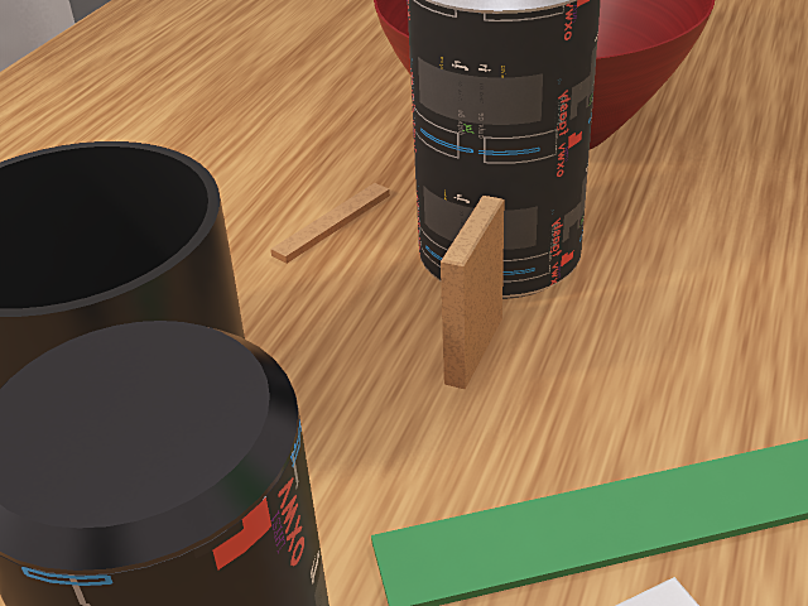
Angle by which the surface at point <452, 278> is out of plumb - 0°
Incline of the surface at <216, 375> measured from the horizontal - 0°
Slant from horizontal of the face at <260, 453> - 45°
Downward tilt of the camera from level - 38°
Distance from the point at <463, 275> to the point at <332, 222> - 125 millimetres
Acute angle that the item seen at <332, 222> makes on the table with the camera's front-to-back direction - 43°
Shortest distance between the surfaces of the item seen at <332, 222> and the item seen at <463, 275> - 86 millimetres
